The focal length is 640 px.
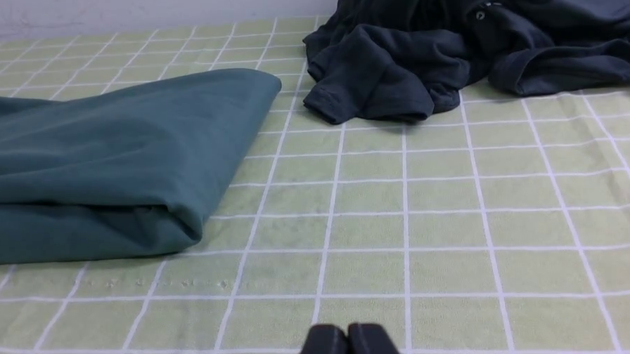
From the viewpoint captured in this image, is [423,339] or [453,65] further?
[453,65]

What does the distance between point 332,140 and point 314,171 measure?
4.6 cm

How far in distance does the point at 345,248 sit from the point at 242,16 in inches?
18.61

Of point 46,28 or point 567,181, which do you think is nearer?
point 567,181

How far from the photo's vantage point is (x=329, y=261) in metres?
0.369

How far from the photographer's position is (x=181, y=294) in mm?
357

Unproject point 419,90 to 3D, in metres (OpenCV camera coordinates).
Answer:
(0.083, -0.068, 0.510)

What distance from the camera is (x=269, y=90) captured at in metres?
0.528

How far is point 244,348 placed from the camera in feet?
1.042

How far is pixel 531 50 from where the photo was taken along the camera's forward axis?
20.41 inches

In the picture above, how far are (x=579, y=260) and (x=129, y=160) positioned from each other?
270 mm

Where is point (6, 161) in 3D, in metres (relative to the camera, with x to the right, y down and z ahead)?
(-0.194, -0.010, 0.407)

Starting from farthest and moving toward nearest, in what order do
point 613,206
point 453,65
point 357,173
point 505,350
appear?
point 453,65 → point 357,173 → point 613,206 → point 505,350

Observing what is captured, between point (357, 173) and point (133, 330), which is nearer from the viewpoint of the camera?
point (133, 330)

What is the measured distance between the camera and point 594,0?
542 mm

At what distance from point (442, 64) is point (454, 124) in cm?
6.3

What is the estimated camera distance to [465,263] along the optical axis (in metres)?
0.356

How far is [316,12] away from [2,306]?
51.5 cm

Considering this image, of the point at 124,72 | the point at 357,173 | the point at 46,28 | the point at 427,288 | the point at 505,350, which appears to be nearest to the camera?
the point at 505,350

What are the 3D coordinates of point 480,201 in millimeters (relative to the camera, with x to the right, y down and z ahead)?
(106, 16, 405)

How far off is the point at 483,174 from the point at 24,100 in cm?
40.4

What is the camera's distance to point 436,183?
42.9 cm

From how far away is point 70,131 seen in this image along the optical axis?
17.49 inches
